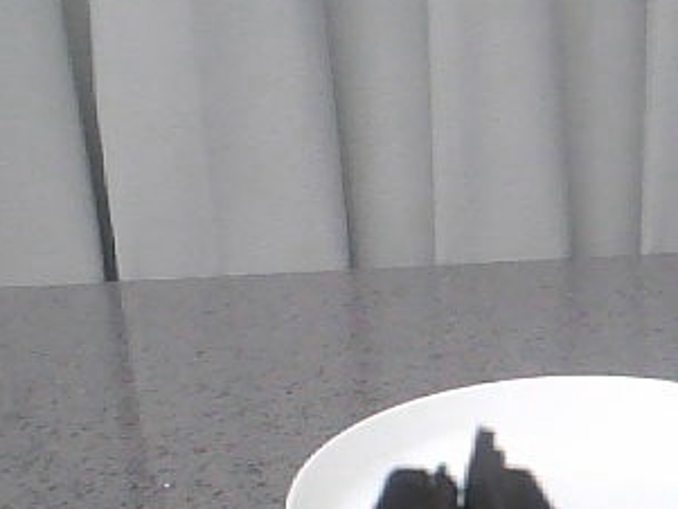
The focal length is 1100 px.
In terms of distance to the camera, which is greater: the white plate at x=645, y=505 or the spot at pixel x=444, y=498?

The white plate at x=645, y=505

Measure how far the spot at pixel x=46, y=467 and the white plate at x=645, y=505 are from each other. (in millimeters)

237 millimetres

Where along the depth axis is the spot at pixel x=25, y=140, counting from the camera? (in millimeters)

735 millimetres

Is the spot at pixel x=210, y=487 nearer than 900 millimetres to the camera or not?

Yep

